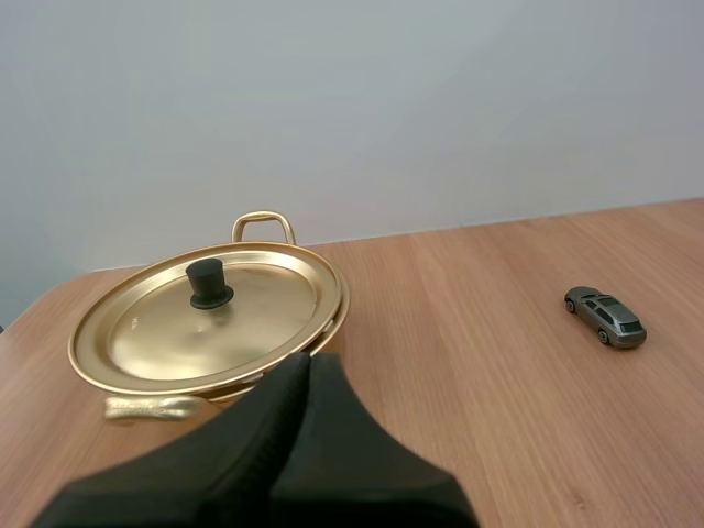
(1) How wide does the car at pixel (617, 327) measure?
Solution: To fit around the car at pixel (617, 327), the fingers should spread 2.8 centimeters.
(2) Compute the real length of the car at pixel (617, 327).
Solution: From one end to the other, the car at pixel (617, 327) is roughly 6.4 centimeters.
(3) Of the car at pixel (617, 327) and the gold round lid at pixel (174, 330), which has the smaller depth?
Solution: Looking at the car at pixel (617, 327) and the gold round lid at pixel (174, 330), the camera sits closer to the gold round lid.
